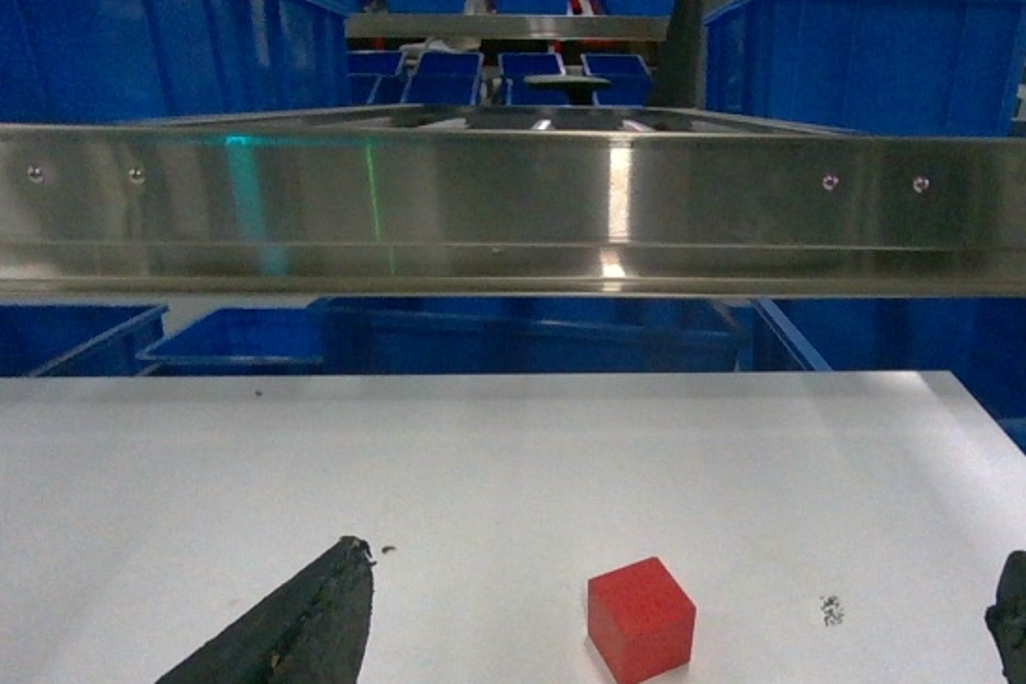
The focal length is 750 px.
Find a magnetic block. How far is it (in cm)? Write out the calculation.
Position in the image: (643, 619)
Edges: (620, 568), (663, 674)
Size in the image = √((663 - 620)² + (674 - 568)²) = 114 px
Real size ≈ 4.9 cm
Depth = focal length · real size / size in the image = 750 · 4.9 / 114 = 32.2 cm
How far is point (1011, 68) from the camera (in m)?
0.884
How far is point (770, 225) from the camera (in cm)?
46.6
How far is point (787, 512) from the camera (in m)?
0.425
